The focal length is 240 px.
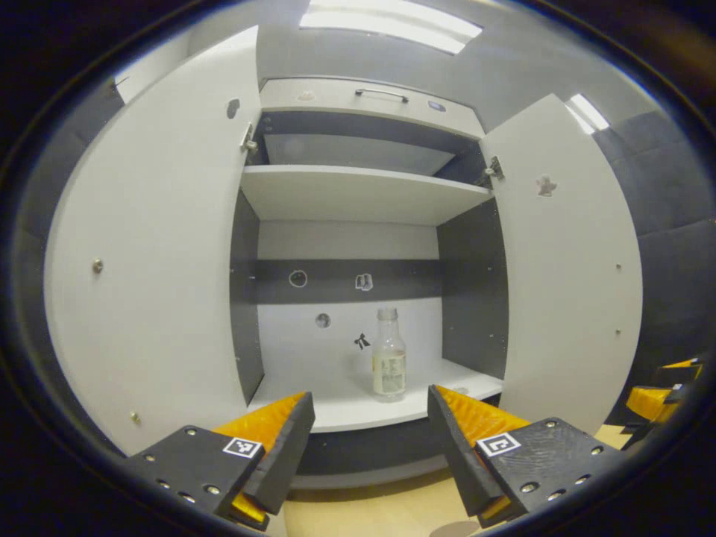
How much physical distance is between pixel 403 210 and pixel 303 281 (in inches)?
12.94

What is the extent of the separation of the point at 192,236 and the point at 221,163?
0.407 ft

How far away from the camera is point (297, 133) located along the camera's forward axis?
17.76 inches

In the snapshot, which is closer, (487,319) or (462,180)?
(487,319)

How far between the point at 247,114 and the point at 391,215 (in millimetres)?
446

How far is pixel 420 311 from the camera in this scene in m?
0.65

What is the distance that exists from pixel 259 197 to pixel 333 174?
17.6 centimetres

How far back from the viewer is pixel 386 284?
64.5 cm

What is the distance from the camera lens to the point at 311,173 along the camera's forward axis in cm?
37.8

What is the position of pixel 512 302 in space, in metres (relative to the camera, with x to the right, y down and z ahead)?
(0.309, 0.076, 0.403)

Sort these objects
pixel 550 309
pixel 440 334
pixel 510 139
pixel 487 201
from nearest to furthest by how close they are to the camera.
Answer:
pixel 550 309 < pixel 510 139 < pixel 487 201 < pixel 440 334

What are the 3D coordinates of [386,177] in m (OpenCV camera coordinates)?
(0.052, -0.190, 0.405)

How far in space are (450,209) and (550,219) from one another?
0.937 ft

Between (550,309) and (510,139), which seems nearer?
(550,309)

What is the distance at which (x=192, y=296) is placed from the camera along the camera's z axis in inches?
8.02

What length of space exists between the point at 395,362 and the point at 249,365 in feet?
0.96

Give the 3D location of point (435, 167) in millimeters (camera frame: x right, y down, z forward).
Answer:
(231, -348, 635)

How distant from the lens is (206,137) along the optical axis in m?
0.18

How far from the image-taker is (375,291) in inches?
25.04

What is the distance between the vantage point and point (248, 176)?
14.02 inches

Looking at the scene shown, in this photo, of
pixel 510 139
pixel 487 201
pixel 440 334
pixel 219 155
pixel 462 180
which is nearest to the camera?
pixel 219 155

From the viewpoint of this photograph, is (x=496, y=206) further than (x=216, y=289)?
Yes

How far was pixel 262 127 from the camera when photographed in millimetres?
402
